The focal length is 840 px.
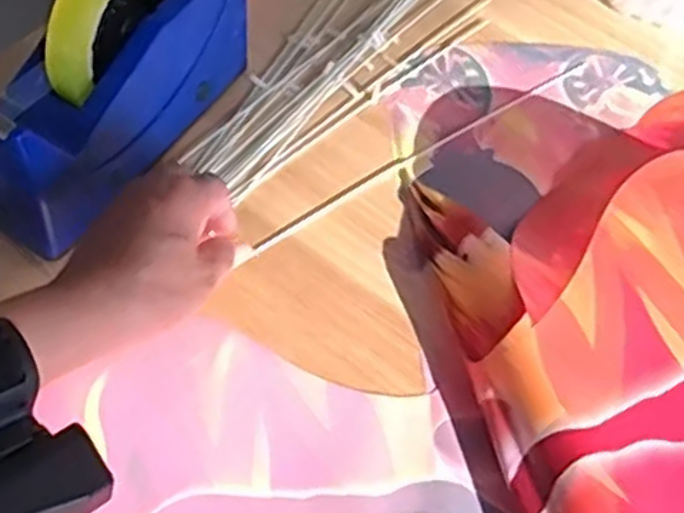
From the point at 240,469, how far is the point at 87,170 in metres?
0.183

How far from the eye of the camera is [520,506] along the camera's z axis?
17.01 inches

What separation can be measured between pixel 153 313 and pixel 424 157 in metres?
0.248

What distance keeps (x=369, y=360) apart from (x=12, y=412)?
0.211 m

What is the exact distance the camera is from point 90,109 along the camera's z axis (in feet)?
1.499

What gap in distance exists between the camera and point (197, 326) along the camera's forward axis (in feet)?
1.528

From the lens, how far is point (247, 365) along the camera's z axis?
463 mm

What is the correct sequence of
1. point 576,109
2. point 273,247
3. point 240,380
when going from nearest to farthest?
point 240,380
point 273,247
point 576,109

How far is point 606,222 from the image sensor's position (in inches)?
18.34

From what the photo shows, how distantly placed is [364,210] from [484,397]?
0.479 ft

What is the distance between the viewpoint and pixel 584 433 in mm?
424

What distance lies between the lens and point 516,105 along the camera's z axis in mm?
607

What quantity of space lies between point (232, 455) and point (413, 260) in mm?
166

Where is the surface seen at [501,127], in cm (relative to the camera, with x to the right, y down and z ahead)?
(10.9, -8.8, 59.2)

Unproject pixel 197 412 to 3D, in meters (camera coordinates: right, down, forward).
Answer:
(-0.077, 0.083, 0.443)

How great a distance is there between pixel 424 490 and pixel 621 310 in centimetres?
13.8

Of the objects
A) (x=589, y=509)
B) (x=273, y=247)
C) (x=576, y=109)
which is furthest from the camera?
(x=576, y=109)

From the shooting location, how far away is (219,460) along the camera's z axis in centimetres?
43.3

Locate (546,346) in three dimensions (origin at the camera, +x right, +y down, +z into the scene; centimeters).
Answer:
(10.4, 4.6, 44.3)

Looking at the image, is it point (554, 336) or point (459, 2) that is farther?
point (459, 2)

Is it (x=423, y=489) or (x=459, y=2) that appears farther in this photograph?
(x=459, y=2)

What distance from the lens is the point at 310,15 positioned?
62.1cm

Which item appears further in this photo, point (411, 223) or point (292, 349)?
point (411, 223)
